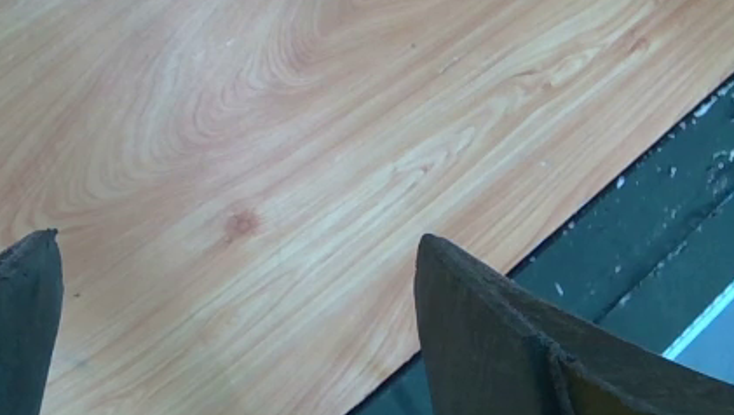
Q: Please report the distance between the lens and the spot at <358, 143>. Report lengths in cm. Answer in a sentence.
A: Along the camera's viewing axis, the spot at <358, 143> is 35.6 cm out.
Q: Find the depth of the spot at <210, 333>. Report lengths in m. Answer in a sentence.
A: Along the camera's viewing axis, the spot at <210, 333> is 0.330 m out.
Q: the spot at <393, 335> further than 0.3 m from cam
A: yep
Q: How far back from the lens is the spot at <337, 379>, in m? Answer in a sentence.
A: In this image, the depth of the spot at <337, 379> is roughly 0.373 m.
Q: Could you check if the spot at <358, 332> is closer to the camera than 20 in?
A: yep
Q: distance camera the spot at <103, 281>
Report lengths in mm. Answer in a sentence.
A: From where the picture was taken, the spot at <103, 281> is about 299 mm away.
